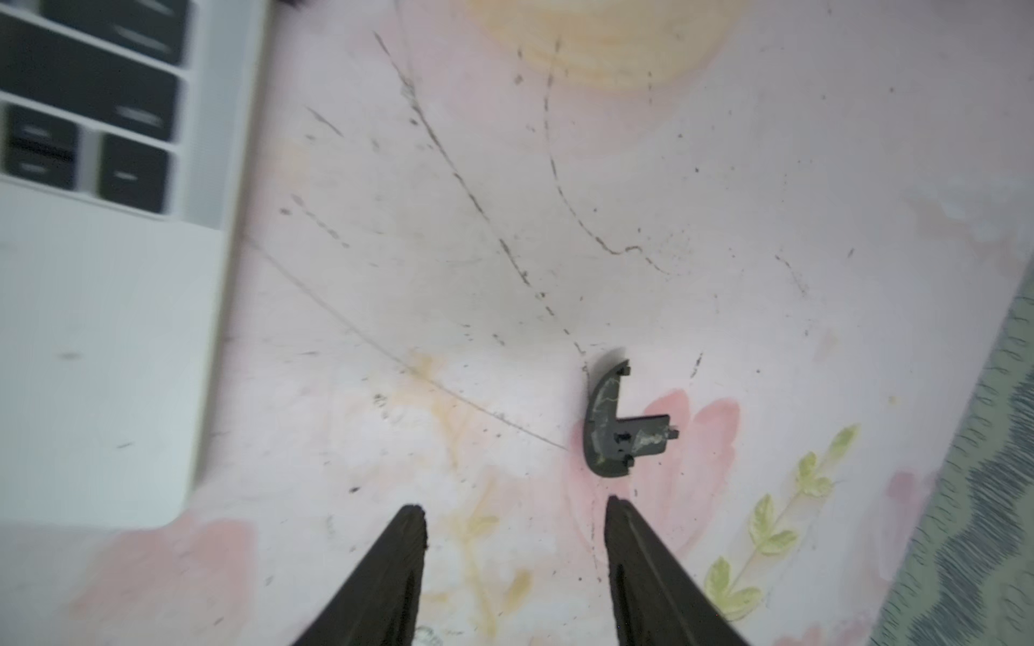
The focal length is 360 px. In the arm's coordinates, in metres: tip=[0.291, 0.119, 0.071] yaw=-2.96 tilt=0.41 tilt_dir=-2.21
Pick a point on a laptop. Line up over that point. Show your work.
Laptop: pixel (127, 79)
Where the gripper would land: (471, 417)
Error right in the image ≈ -0.092 m
Error up in the image ≈ 0.105 m
Image right, in the arm's axes = (cos(yaw), sin(yaw)) = (cos(-2.96), sin(-2.96)) = (-0.984, -0.181)
Image up, in the arm's axes = (-sin(yaw), cos(yaw)) = (0.181, -0.984)
Move = error right × image right + error up × image up = -0.092 × (-0.984, -0.181) + 0.105 × (0.181, -0.984) = (0.110, -0.087) m
Goal = tip + move = (0.291, 0.119) + (0.110, -0.087) = (0.401, 0.032) m
Length of the move = √(0.110² + (-0.087)²) = 0.140 m
Lined up already (within 0.02 m)? 0.140 ≥ 0.02, so no
